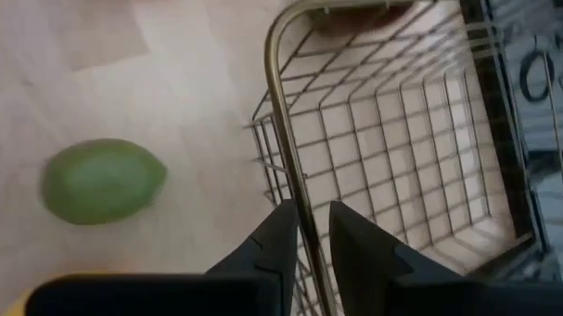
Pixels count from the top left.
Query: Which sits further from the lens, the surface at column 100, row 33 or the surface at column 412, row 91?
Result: the surface at column 412, row 91
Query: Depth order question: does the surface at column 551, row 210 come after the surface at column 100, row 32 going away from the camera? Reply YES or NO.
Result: YES
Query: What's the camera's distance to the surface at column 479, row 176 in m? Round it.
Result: around 0.31 m
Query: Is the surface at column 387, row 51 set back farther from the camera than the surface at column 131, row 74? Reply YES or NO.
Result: YES
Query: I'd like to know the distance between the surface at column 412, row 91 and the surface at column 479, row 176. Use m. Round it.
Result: around 0.12 m
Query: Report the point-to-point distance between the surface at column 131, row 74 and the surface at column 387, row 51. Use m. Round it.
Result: around 0.21 m
